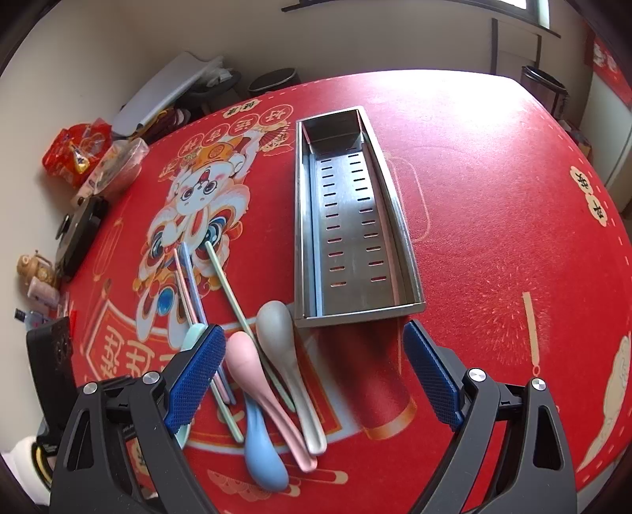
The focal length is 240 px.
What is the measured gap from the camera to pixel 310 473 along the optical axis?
0.154 meters

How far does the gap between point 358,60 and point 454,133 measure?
1.007 metres

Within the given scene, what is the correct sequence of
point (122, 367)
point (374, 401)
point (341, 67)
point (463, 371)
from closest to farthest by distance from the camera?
point (463, 371) → point (374, 401) → point (122, 367) → point (341, 67)

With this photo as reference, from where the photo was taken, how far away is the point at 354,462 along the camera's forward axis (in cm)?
15.1

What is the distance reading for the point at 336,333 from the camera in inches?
8.17

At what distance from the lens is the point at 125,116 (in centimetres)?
66.2

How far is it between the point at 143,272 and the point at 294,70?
107.2 centimetres

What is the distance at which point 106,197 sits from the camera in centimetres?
48.7

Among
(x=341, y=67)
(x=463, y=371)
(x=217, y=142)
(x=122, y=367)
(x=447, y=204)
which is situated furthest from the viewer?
(x=341, y=67)

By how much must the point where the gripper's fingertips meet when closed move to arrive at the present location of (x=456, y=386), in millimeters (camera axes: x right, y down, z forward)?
(49, 6, -64)

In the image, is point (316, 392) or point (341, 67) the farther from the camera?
point (341, 67)

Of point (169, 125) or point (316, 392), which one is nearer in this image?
point (316, 392)

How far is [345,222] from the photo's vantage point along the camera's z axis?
25.5cm

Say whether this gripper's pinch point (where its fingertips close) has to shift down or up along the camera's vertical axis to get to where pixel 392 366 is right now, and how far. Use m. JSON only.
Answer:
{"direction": "down", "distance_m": 0.049}

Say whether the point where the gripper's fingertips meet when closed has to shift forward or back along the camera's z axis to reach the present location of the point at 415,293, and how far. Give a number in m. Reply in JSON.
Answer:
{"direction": "forward", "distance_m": 0.034}

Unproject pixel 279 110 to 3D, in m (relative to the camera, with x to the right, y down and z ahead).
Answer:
(-0.064, -0.305, 0.420)

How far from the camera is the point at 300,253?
8.10 inches

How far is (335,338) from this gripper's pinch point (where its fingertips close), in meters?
0.084

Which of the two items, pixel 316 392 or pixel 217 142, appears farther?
pixel 217 142

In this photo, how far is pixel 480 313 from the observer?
17.6 cm

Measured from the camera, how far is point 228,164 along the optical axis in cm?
37.5

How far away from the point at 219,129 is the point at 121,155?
34.1 centimetres

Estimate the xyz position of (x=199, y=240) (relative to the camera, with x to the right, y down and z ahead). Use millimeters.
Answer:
(-154, -31, 310)

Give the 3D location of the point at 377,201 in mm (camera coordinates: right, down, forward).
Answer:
(72, -68, 255)

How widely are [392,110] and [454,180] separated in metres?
0.179

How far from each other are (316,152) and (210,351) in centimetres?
30.2

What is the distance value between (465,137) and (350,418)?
1.231 feet
